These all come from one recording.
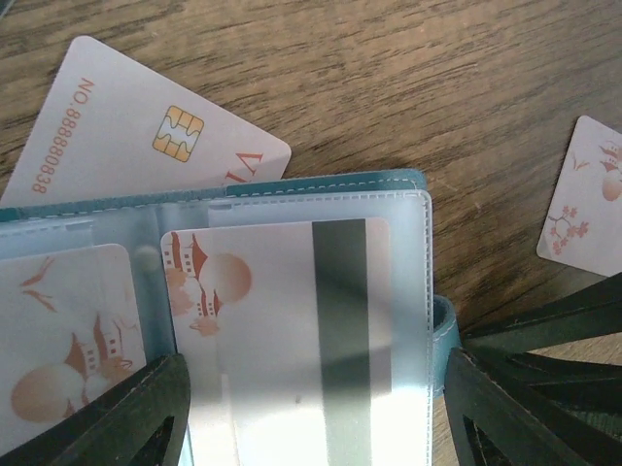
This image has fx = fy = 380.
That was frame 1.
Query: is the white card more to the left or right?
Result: left
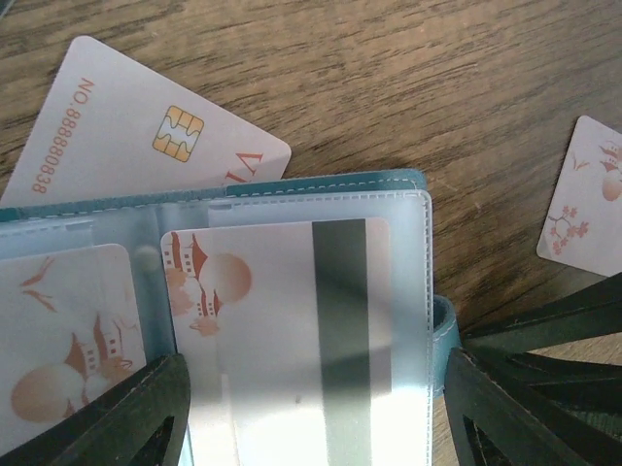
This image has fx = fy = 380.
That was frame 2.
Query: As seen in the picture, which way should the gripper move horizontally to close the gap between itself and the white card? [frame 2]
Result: left
